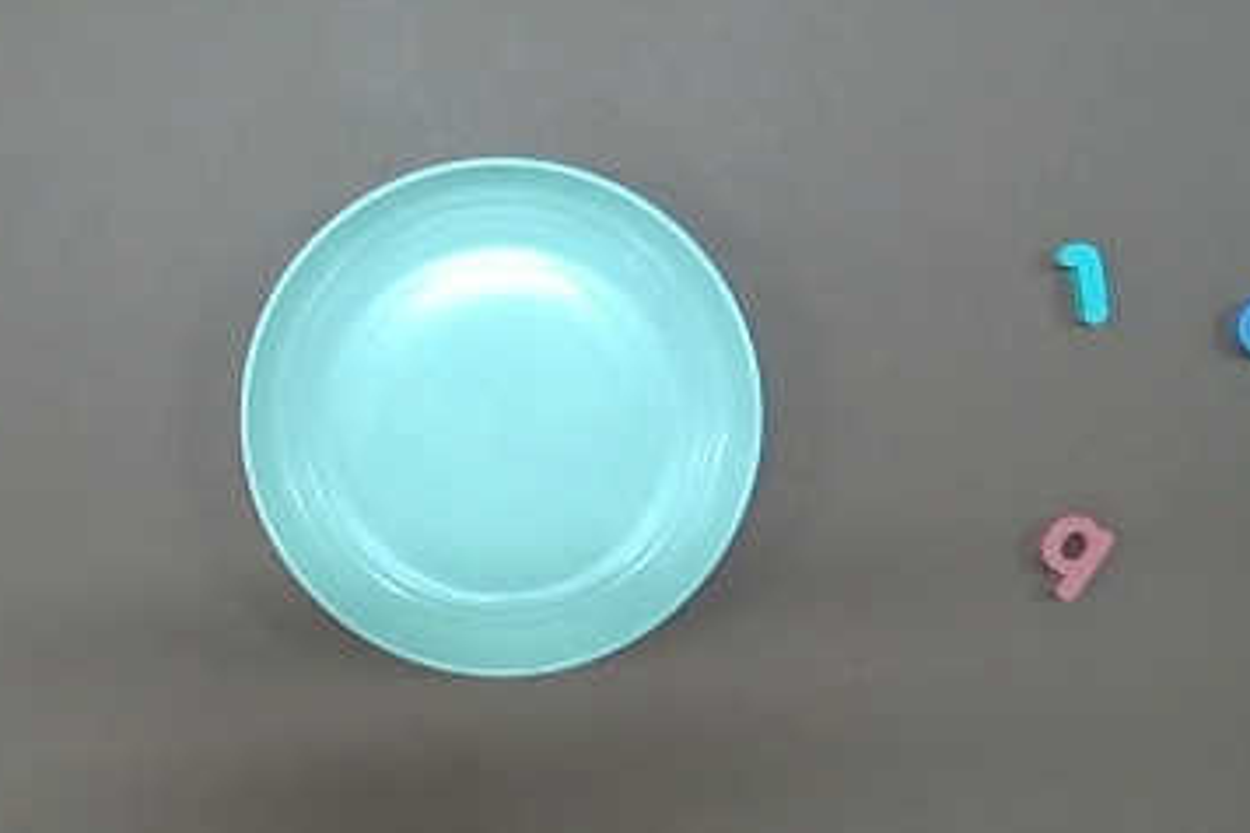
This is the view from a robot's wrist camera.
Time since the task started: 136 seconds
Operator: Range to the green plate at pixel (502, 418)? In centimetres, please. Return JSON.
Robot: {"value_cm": 53.5}
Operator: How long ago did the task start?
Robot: The task started 136 seconds ago.
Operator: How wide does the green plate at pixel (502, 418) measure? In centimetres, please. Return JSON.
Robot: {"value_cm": 19.8}
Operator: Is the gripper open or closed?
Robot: Can't tell, no gripper in view
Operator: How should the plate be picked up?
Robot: Grip it by the rim
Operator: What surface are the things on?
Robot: They are on a plain grey-brown surface.
